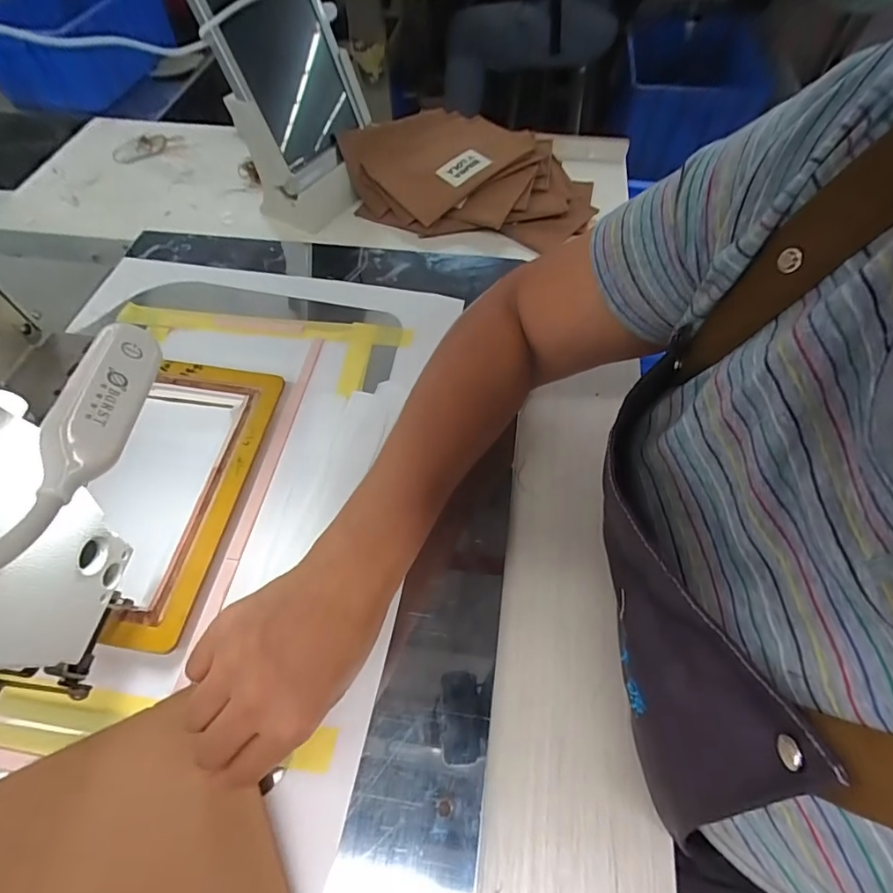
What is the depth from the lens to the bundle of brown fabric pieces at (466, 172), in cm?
61.2
